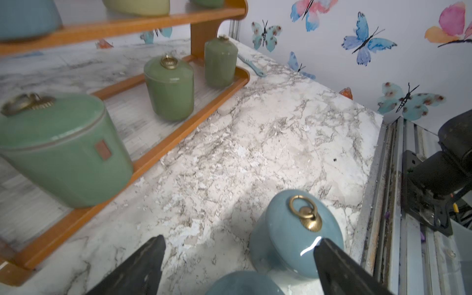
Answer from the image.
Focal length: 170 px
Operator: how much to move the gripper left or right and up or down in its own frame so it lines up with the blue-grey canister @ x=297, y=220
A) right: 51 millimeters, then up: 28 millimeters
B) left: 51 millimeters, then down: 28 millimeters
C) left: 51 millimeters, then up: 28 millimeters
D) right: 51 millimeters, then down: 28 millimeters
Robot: D) right: 51 millimeters, then down: 28 millimeters
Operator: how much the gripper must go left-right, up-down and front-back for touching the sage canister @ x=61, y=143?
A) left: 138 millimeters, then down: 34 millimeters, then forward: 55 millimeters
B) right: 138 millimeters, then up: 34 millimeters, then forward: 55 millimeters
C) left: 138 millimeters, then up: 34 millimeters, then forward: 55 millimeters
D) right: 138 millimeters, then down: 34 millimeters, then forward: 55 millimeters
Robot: C) left: 138 millimeters, then up: 34 millimeters, then forward: 55 millimeters
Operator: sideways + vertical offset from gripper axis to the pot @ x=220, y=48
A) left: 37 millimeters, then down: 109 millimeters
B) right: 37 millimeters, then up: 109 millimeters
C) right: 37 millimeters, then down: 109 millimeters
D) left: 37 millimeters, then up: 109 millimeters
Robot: D) left: 37 millimeters, then up: 109 millimeters
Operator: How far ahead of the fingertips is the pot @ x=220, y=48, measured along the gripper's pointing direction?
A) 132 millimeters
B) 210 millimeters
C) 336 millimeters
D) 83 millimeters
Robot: C) 336 millimeters
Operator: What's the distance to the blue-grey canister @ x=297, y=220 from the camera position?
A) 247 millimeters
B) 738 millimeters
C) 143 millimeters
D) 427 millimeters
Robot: C) 143 millimeters
